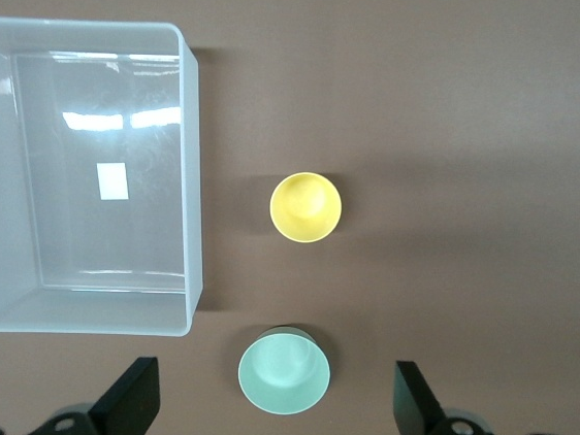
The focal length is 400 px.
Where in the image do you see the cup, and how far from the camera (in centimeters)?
(303,206), 51.3 centimeters

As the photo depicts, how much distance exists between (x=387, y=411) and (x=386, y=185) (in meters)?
0.334

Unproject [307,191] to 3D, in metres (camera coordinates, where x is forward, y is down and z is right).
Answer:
(0.510, -0.033, 0.022)

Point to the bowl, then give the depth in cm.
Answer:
(284, 371), 56.1 cm

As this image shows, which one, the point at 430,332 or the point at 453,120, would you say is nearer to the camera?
the point at 453,120

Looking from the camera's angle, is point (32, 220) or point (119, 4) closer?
point (119, 4)

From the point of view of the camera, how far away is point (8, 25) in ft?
1.299

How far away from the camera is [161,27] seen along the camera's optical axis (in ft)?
1.248

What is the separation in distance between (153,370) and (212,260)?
391 mm

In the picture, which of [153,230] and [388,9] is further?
[153,230]

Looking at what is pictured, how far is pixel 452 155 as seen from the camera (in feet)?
1.644

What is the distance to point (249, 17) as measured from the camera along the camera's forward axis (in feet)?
1.561

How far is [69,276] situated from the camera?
539 millimetres

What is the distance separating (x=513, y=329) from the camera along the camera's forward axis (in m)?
0.543

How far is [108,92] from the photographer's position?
0.494 meters

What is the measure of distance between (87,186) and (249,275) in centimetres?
23.6

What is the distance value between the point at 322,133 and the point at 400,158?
0.341ft

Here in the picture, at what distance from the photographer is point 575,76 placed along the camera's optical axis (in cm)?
48.1

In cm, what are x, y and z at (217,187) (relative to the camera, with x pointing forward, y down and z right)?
(51.4, -3.8, -9.2)
